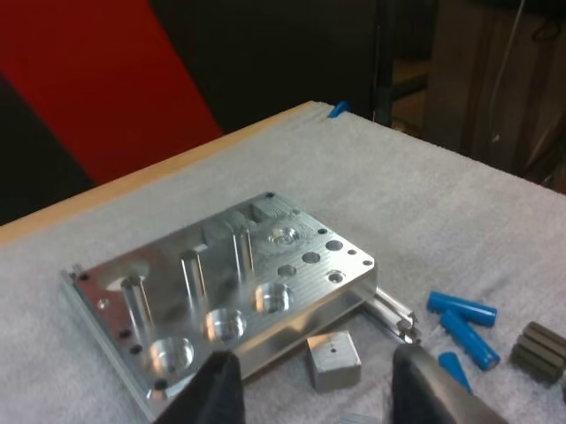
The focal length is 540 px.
The camera is separated from the surface at 207,85 by 1.195 m.
Seen from the camera, the surface at 139,198 lies at a depth of 0.745 m.
The surface at 278,191 appears at a camera distance of 0.747 m.
Measured from the camera, the surface at 364,395 is 0.470 m away.
